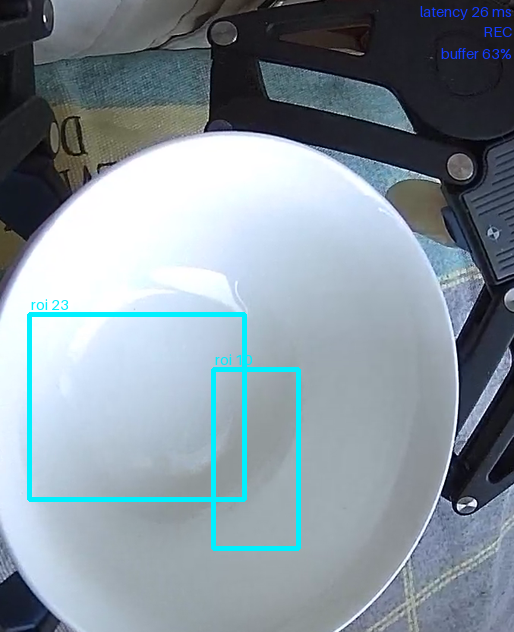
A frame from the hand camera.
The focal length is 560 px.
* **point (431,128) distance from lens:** 14 cm
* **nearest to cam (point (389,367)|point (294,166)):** Point (294,166)
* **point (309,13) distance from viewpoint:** 13 cm
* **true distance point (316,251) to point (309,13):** 7 cm
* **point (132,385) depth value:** 13 cm
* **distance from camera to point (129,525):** 12 cm
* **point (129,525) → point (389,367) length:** 7 cm
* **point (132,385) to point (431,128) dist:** 10 cm
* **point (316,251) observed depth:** 13 cm
